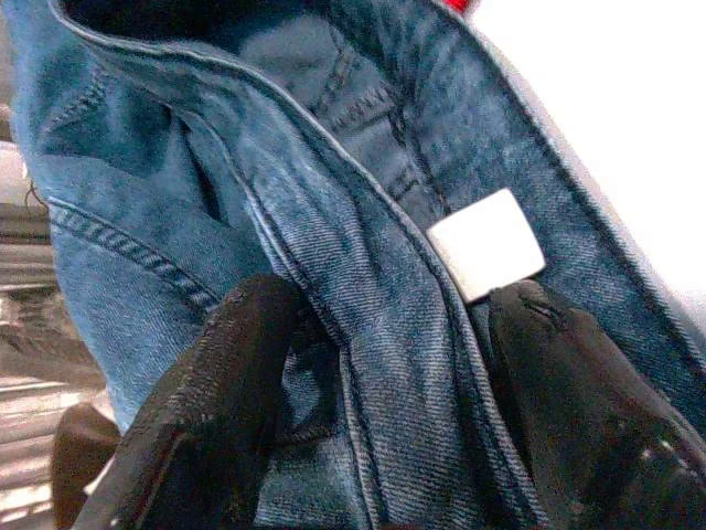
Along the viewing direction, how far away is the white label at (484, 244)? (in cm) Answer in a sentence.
Its depth is about 10.5 cm.
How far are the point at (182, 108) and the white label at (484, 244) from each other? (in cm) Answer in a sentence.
I get 10.2 cm.
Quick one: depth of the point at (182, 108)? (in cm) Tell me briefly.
Close to 14.0 cm.
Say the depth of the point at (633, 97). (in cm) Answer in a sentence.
It's 9.3 cm away.
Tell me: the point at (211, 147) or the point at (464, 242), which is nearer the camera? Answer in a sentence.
The point at (464, 242) sits closer.
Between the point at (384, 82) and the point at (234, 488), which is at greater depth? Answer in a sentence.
The point at (384, 82) is deeper.
